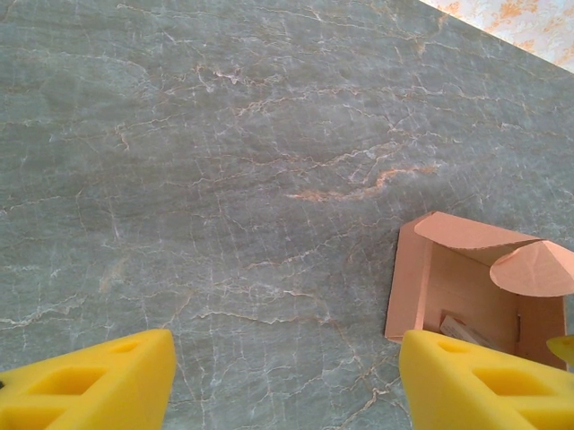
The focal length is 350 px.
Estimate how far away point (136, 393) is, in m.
0.07
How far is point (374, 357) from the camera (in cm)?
27.7
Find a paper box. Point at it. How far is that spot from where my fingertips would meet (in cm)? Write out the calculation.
Where the fingertips would meet: pixel (287, 346), depth ~ 9.4 cm
Paper box: pixel (500, 279), depth ~ 21.0 cm
Ahead = object depth - fingertip depth = 21.0 - 9.4 = 11.6 cm
Right of the fingertips ~ 13.0 cm
Down from the fingertips ~ 0.4 cm
Total distance = sqrt(ahead**2 + right**2 + down**2) = sqrt(11.6**2 + 13.0**2 + 0.4**2) = 17.4 cm
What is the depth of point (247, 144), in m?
0.29
